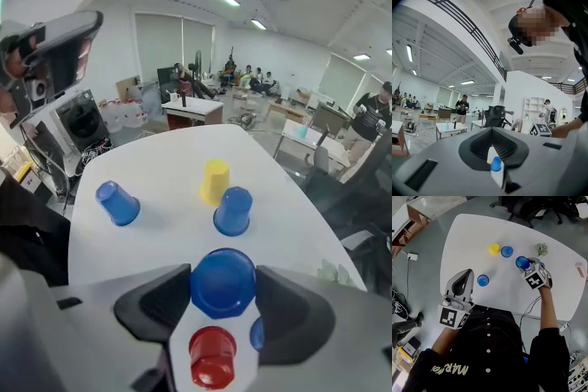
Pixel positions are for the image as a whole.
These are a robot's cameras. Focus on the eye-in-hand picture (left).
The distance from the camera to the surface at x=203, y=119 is 1.30 m.
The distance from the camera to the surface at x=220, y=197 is 0.27 m.
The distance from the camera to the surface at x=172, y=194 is 0.31 m.
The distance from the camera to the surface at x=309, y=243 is 0.20 m.
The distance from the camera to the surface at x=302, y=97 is 3.55 m.
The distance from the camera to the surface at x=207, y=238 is 0.24 m.
